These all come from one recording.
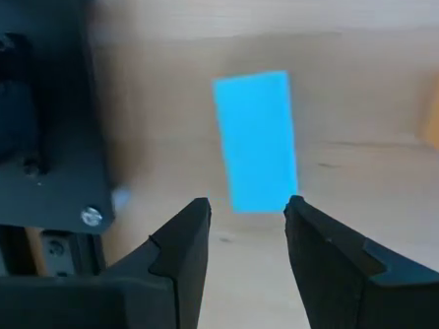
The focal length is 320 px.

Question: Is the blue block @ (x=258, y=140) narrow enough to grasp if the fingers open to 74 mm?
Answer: yes

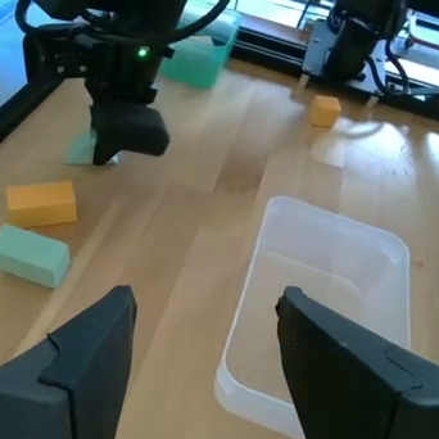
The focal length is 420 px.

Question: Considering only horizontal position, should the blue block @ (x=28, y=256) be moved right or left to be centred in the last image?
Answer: right

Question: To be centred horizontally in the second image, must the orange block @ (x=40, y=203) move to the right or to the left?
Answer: right

